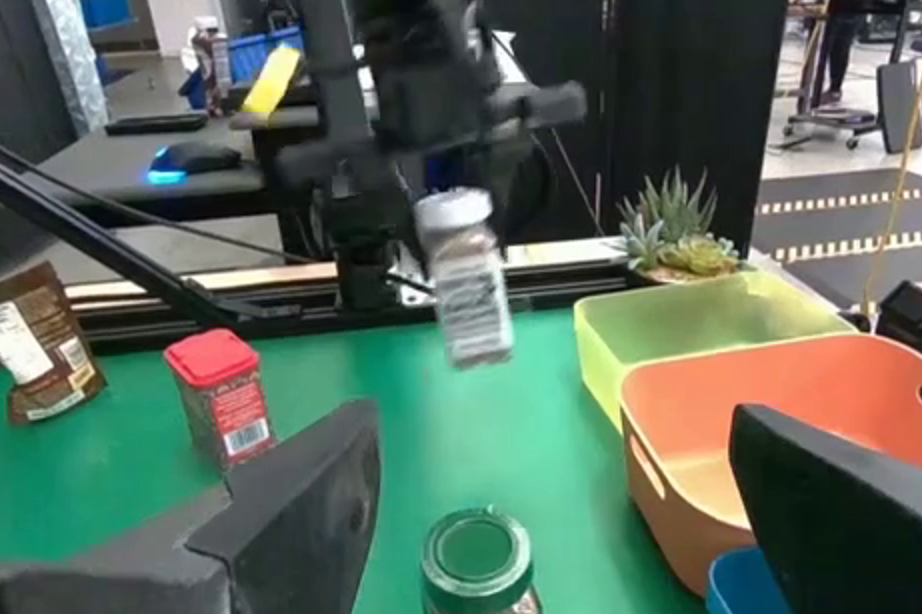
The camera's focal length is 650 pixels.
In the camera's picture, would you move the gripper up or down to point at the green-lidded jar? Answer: Down
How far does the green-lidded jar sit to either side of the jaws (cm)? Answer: Left 1.9 centimeters
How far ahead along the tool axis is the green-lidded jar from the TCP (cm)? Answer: 9.1 centimeters
